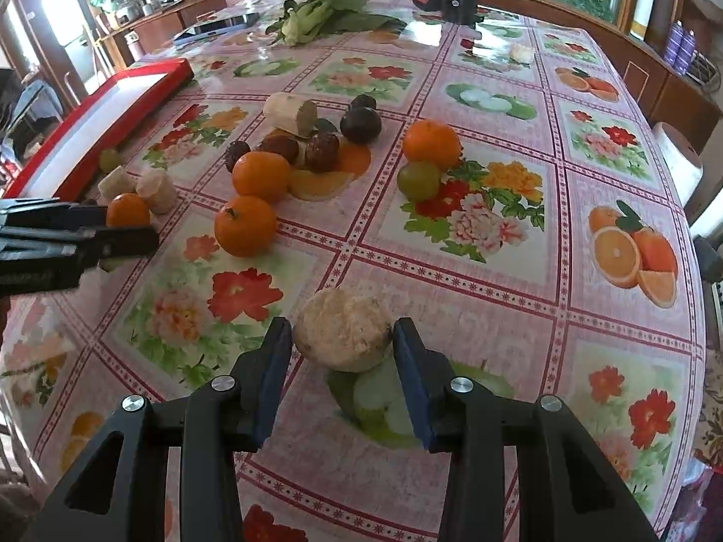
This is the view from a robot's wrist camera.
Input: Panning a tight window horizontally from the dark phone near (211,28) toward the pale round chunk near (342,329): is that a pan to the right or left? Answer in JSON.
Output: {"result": "right"}
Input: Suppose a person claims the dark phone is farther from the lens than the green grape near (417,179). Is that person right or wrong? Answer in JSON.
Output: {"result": "right"}
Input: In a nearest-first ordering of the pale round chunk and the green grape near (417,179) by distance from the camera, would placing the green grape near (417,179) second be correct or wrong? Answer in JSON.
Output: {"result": "correct"}
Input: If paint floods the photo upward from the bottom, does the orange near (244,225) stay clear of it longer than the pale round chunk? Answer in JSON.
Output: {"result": "yes"}
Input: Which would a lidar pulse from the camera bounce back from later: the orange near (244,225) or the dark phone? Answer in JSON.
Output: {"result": "the dark phone"}
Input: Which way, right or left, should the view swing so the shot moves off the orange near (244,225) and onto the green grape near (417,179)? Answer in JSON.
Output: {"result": "right"}
